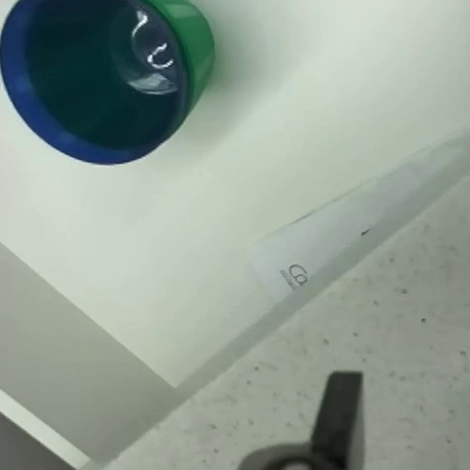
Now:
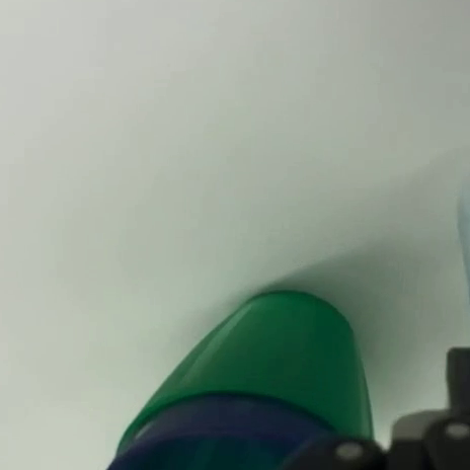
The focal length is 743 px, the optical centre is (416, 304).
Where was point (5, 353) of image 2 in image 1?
[5, 111]
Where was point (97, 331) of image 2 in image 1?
hidden
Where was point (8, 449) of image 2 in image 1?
[33, 198]
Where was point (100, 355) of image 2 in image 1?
hidden
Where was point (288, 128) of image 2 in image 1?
out of view
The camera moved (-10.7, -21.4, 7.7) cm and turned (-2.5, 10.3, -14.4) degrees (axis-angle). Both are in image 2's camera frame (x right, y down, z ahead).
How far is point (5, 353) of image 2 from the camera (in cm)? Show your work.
Same point in image 1: (5, 111)
Lens distortion: small
With the camera's turn undone = (5, 111) rotated by (2.5, -10.3, 14.4) degrees = (-121, -78)
Shift in y = -78 - 353 = -431 px
Pixels from centre = -78 - 304 = -382 px
Depth = (focal length * move down - pixels from centre * move ahead) / shift = (743 * (-21.4) - (-382) * 7.7) / (-431) = (-15900.2 - (-2941.4)) / (-431) = -12958.8 / (-431) = 30.1 cm
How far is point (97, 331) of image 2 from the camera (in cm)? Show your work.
Same point in image 1: hidden, so can't triangulate
Depth ≈ 29.4 cm
